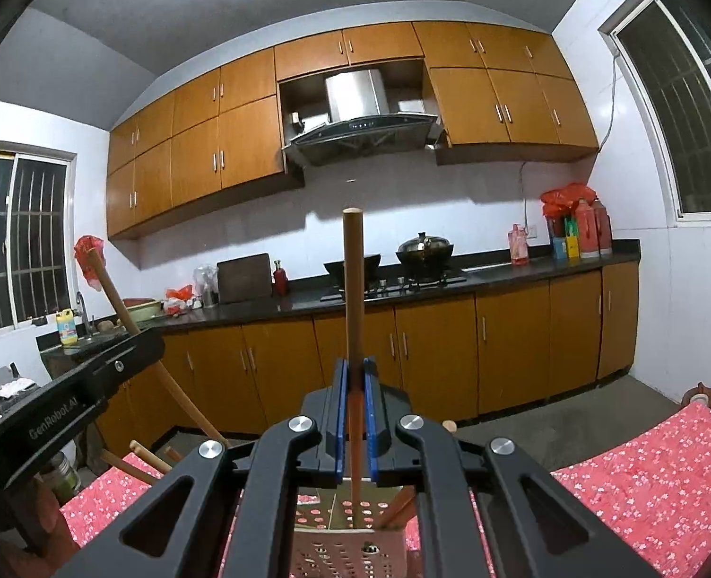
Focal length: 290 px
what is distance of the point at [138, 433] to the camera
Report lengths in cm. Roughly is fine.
121 centimeters
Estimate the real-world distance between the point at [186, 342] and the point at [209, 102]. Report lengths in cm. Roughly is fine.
155 centimeters
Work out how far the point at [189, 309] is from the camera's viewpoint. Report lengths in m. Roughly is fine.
1.91 meters
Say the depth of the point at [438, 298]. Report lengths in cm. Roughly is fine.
128 centimeters
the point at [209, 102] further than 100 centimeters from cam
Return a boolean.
True
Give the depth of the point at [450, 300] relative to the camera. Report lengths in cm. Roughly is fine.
128 centimeters
